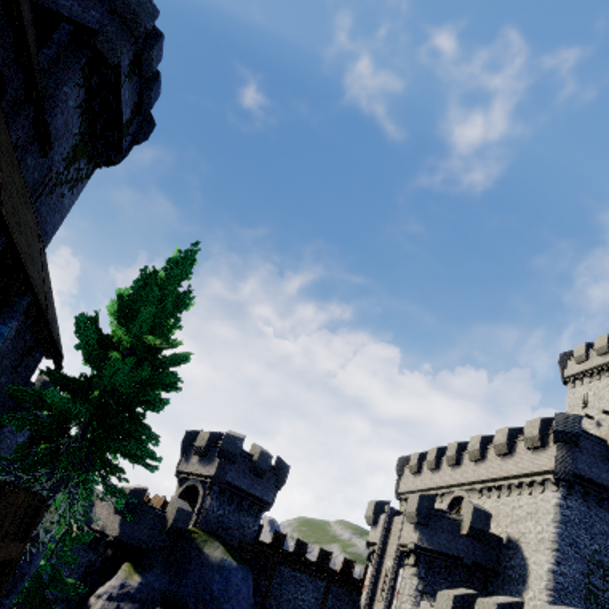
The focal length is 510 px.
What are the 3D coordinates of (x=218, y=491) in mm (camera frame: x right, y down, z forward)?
(-6199, 13198, 34500)

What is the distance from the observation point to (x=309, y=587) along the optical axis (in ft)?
122

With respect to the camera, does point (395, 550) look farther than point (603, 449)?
Yes

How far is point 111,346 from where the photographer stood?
1682 centimetres

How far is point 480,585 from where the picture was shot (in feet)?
102

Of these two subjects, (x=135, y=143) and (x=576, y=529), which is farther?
(x=576, y=529)

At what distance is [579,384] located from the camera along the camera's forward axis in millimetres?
50939

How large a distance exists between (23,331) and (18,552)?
680 cm

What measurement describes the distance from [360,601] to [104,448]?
30894 mm

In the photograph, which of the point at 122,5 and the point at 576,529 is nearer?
the point at 122,5

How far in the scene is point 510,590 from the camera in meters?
29.7

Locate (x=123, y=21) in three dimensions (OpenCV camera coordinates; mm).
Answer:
(-7281, -11103, 20631)

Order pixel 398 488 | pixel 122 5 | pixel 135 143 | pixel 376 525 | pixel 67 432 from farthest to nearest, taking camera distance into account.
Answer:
pixel 398 488
pixel 376 525
pixel 135 143
pixel 122 5
pixel 67 432

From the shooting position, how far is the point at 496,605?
66.0 feet

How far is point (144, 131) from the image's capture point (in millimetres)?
26726

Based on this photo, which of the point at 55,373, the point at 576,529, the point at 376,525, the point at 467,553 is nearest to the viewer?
the point at 55,373

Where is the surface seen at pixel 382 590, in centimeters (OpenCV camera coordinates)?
(523, 1979, 3434)

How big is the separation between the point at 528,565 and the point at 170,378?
2496 cm

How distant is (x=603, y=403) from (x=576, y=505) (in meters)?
20.8

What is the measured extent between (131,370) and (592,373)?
4739cm

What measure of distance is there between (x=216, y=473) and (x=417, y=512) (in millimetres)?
13658

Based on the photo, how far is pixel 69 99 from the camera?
19.2 m

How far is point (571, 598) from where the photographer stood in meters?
27.3
